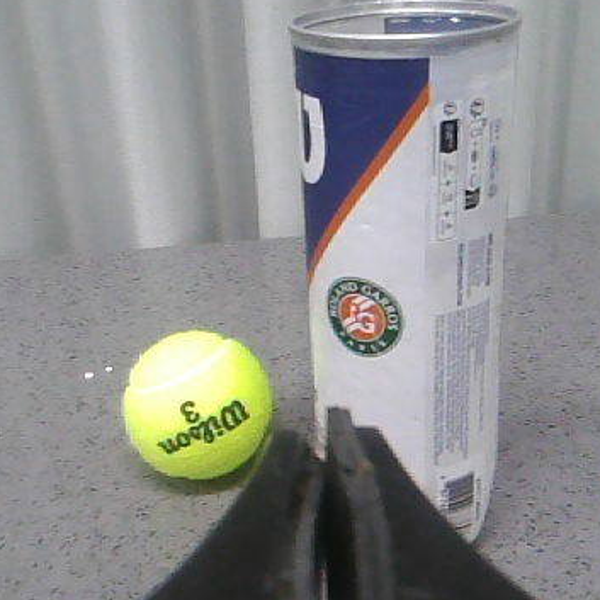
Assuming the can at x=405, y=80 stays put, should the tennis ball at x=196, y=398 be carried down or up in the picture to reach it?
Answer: up
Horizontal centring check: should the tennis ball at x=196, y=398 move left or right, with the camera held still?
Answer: right
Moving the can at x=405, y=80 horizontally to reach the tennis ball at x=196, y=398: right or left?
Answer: left
